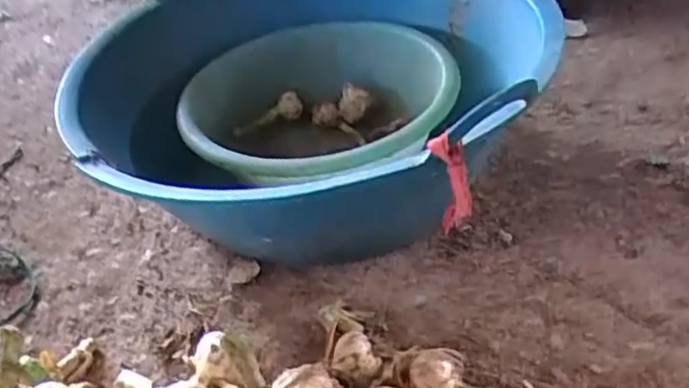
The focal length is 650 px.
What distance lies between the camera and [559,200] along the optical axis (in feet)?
2.307

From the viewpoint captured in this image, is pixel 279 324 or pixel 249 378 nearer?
pixel 249 378

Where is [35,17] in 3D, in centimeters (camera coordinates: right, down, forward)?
(-55.8, -32.0, 118.3)

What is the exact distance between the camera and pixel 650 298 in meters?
0.596

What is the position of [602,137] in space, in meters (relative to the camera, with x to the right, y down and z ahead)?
(0.306, -0.067, 0.777)

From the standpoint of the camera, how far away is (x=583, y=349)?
1.829ft

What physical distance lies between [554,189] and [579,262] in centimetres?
10.9

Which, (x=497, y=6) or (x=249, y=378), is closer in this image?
(x=249, y=378)

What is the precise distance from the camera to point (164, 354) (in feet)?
1.967

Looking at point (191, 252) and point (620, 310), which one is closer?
point (620, 310)

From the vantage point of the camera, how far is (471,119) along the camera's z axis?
508 millimetres

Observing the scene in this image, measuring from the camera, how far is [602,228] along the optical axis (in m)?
0.670

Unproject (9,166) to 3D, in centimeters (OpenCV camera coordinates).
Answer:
(-44.0, -3.6, 86.0)

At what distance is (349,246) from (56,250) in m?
0.344

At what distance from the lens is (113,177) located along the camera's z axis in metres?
0.558

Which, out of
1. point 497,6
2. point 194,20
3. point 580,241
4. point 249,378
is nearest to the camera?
point 249,378

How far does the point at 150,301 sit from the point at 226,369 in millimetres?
160

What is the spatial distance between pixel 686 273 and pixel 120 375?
525 mm

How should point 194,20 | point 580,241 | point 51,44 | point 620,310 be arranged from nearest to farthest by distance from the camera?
point 620,310 → point 580,241 → point 194,20 → point 51,44

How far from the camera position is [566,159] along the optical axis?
29.59 inches

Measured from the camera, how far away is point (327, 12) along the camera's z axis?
3.446 feet

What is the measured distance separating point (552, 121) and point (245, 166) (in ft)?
1.289

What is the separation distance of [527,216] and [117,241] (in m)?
0.450
